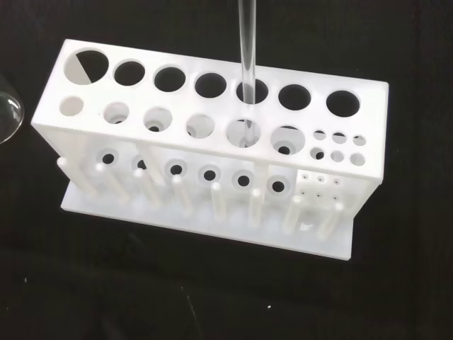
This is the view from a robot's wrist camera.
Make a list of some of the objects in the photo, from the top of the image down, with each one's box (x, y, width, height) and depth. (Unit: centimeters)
- white test tube rack: [32, 40, 356, 219]; 27.5 cm
- clear glass container: [0, 75, 25, 69]; 37.7 cm

